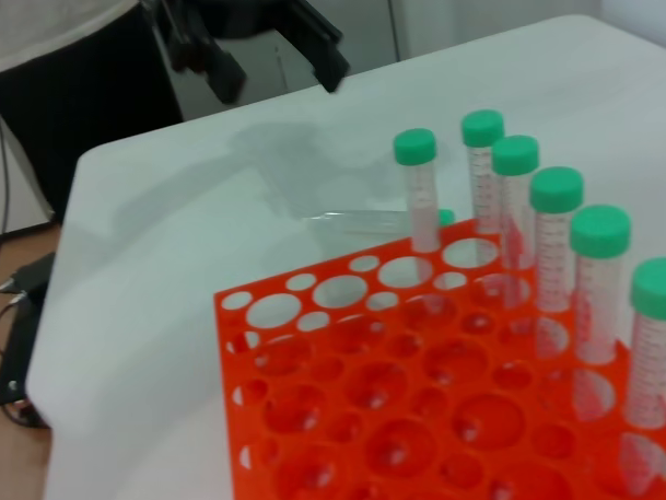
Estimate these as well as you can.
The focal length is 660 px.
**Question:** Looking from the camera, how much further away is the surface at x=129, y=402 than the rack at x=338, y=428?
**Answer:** Approx. 10.0 cm.

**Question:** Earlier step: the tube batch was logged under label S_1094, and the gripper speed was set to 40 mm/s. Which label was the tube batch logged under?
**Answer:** S_1094

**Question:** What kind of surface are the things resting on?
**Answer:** They are on a smooth white tabletop with rounded corners.

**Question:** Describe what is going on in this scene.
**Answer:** A red rack with round holes sits on a white table, with several clear, green-capped tubes standing in it. Another tube lies on its side on the table behind the rack. Dark gripper fingers reach in from the top of the view.

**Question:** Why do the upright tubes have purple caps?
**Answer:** They don't; their caps are green.

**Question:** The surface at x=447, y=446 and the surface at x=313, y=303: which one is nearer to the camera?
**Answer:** The surface at x=447, y=446.

